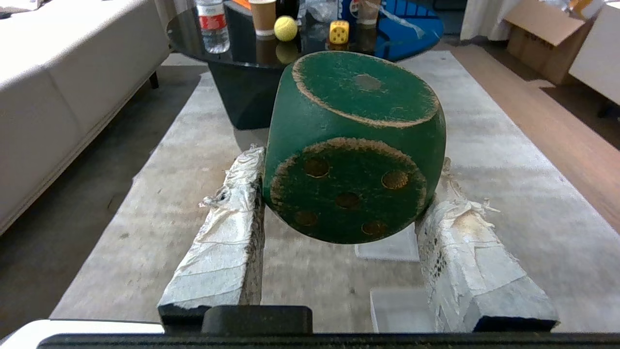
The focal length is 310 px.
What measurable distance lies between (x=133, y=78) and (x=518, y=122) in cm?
166.3

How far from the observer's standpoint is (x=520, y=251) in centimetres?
86.3

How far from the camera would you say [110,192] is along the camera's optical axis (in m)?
1.057

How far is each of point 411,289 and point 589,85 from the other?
1.385 meters

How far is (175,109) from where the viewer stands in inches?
58.17

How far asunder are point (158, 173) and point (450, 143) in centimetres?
112.7

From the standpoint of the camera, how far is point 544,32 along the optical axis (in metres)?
1.620

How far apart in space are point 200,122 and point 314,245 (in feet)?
2.721

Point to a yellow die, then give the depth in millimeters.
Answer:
(339, 32), 858 millimeters

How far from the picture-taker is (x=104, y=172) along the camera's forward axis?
113.5cm

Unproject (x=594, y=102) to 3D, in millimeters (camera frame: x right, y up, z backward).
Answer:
(1395, 379, -1525)

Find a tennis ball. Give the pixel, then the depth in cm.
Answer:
(286, 28), 86.0 cm

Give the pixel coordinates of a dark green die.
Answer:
(353, 146)

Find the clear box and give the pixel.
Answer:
[397,309]

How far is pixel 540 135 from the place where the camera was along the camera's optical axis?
4.276ft

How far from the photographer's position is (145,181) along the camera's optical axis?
1.098 m

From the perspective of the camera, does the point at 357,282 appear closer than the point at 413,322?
No

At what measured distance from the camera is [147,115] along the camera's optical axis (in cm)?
143.8

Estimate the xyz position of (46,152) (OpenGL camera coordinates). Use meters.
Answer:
(-0.739, 0.073, -0.868)

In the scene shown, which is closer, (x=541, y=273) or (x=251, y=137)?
(x=541, y=273)

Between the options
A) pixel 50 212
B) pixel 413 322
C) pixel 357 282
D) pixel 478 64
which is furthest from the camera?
pixel 478 64
